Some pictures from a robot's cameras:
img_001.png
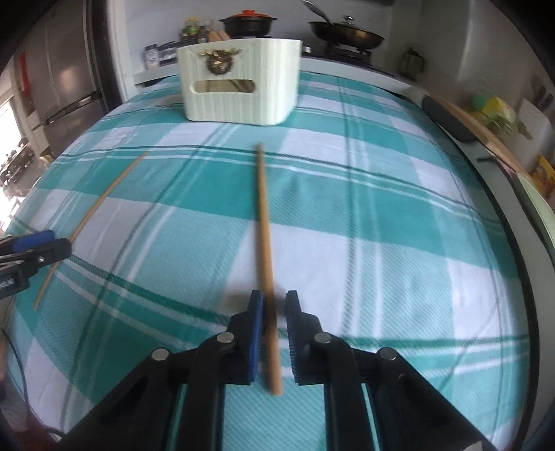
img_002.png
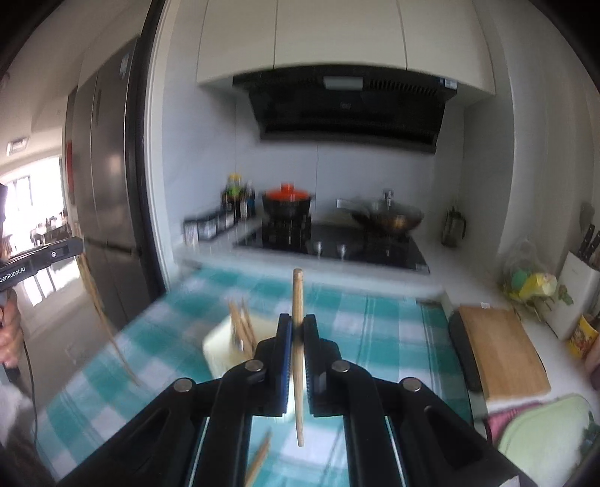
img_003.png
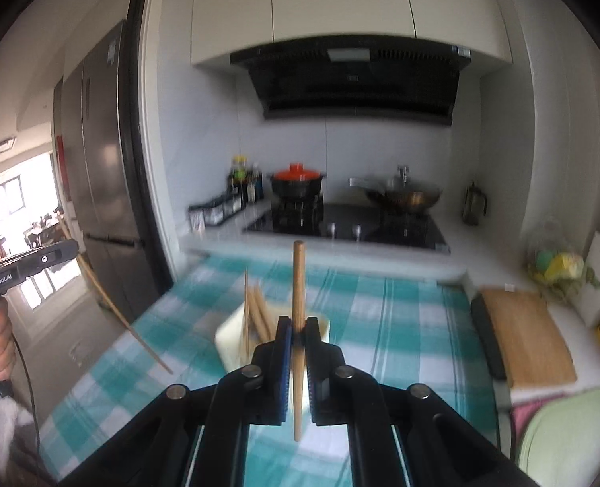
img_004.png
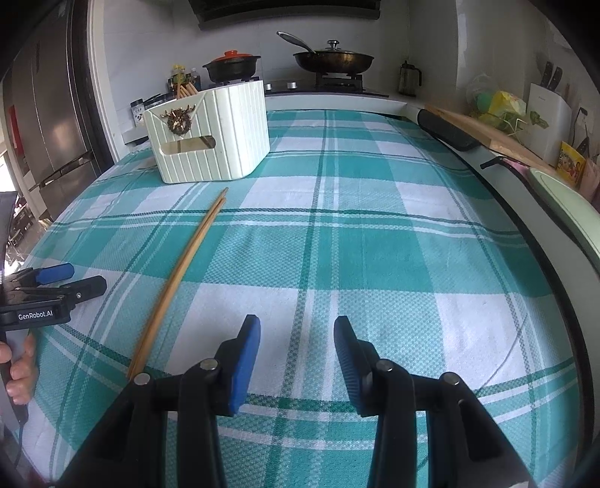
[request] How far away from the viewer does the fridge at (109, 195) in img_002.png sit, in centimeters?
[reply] 81 centimetres
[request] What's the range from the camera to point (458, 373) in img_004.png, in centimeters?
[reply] 10 centimetres
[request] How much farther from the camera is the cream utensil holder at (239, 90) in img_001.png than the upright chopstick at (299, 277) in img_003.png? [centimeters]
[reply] 10 centimetres
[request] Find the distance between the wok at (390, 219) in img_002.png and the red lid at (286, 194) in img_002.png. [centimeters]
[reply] 42 centimetres
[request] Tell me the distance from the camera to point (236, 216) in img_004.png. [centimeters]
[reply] 23 centimetres
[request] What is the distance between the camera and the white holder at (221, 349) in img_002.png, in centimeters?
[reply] 38 centimetres
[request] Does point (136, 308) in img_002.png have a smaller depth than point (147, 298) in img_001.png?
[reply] No
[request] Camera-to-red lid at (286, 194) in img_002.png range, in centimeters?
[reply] 92 centimetres
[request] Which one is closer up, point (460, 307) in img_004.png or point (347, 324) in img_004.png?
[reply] Point (347, 324) in img_004.png
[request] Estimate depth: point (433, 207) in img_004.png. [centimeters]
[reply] 22 centimetres
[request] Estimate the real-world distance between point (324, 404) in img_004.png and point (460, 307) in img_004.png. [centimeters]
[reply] 12 centimetres
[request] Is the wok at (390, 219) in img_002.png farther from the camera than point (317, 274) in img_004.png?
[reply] Yes
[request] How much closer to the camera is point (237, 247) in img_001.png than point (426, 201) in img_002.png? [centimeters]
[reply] 88 centimetres
